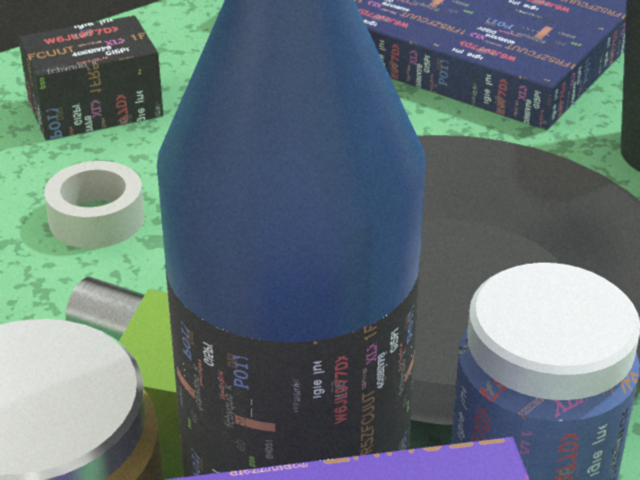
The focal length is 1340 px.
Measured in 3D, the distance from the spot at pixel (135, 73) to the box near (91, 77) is 1 inch.
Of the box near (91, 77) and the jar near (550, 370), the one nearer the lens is the jar.
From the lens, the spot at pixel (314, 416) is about 15 inches away.
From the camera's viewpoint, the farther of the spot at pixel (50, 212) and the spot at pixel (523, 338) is the spot at pixel (50, 212).
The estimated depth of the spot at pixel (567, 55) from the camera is 29 inches.
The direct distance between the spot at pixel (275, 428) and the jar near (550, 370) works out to 4 inches.
